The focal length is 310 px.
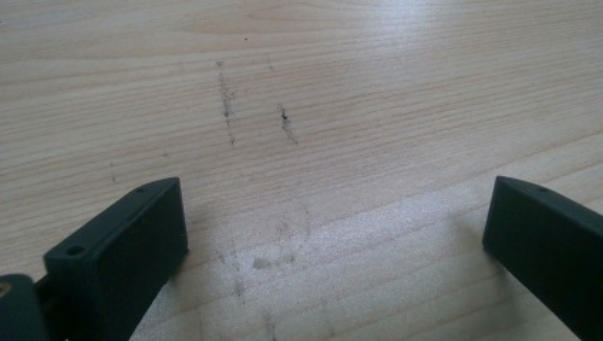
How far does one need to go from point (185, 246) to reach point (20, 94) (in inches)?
3.91

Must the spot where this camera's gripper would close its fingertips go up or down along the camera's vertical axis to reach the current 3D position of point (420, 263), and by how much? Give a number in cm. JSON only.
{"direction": "down", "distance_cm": 2.2}

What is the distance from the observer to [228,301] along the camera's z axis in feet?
0.297

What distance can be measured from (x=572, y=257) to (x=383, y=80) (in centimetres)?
8.7

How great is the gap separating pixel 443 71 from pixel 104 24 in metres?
0.153

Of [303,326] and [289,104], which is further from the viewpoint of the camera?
[289,104]

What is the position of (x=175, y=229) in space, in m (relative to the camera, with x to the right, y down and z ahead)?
(-0.032, 0.016, 0.080)

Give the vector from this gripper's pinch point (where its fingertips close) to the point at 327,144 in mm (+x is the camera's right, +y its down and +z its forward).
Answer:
(0, -16, 1)

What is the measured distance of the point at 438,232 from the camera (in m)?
0.100

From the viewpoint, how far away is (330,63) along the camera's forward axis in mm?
131

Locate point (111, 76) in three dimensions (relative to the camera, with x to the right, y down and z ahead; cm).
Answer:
(-7.9, -3.9, 12.8)

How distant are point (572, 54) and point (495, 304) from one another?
0.116 metres

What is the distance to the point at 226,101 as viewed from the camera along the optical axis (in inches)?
4.81

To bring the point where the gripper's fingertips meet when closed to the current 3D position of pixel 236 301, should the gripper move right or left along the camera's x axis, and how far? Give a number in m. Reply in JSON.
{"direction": "left", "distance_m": 0.029}

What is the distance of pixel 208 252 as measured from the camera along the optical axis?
97 millimetres

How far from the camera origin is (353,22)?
0.141m

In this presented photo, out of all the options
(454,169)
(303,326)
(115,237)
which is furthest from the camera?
(454,169)

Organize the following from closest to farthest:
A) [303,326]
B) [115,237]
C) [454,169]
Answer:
[115,237] < [303,326] < [454,169]

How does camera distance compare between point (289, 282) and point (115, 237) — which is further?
point (289, 282)

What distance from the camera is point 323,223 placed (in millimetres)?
101

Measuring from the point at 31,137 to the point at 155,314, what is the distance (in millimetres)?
85

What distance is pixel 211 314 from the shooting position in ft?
0.292

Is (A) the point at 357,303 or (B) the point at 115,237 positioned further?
(A) the point at 357,303

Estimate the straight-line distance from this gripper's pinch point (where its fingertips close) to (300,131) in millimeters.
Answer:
24

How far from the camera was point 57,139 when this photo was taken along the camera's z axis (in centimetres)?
11.4

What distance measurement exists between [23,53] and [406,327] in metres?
0.185

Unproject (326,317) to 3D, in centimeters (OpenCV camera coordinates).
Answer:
(0.8, 4.3, 8.9)
